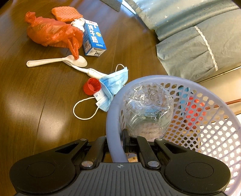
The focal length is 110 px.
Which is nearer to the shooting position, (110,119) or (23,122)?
(110,119)

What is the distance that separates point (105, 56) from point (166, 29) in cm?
71.2

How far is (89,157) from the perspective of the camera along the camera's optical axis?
66 millimetres

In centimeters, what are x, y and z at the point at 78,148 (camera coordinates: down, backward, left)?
(2.5, -7.6, 2.1)

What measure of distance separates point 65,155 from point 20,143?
0.167 metres

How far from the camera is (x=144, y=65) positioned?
55.9 cm

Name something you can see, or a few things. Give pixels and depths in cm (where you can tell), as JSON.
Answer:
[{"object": "white spoon", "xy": [55, 61], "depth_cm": 25.0}, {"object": "basket", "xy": [114, 105]}, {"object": "orange bag", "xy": [52, 33]}, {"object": "mask", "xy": [114, 84]}, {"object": "red cap", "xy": [91, 86]}, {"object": "bottle", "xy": [147, 105]}]

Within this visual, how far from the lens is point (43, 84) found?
0.226 m

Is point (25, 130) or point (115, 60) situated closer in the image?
point (25, 130)

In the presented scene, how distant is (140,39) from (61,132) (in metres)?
0.734

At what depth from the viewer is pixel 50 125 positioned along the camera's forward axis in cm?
21.1

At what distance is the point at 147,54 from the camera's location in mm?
635

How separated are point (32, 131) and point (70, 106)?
101 millimetres

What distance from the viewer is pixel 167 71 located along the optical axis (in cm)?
73.3

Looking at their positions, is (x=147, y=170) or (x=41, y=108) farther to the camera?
(x=41, y=108)

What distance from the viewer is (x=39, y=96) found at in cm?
21.3

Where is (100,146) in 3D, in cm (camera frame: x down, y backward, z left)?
(2.5, -8.3, 0.5)

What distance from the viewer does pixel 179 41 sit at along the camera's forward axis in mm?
585
